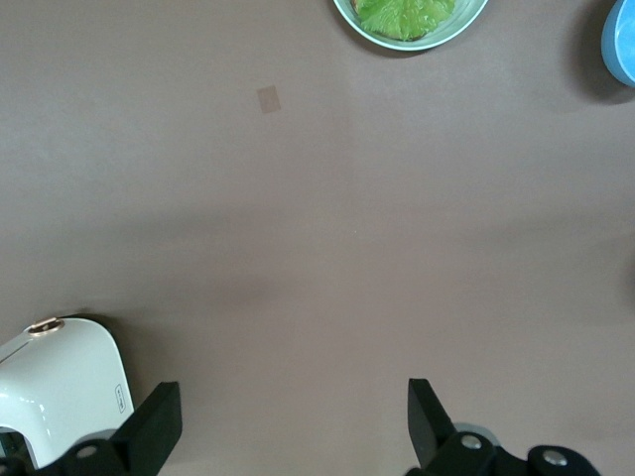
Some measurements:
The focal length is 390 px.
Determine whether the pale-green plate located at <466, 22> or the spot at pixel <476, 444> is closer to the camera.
I'd say the spot at pixel <476, 444>.
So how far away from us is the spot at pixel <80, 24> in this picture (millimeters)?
Roughly 452 millimeters.
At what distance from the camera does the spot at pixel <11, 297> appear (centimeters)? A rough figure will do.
54 centimeters or so.
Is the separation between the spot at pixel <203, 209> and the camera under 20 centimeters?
no
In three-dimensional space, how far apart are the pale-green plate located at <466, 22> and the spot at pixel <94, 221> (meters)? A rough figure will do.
Around 0.53 meters.
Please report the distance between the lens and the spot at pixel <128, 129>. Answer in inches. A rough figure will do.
Somewhere near 19 inches.
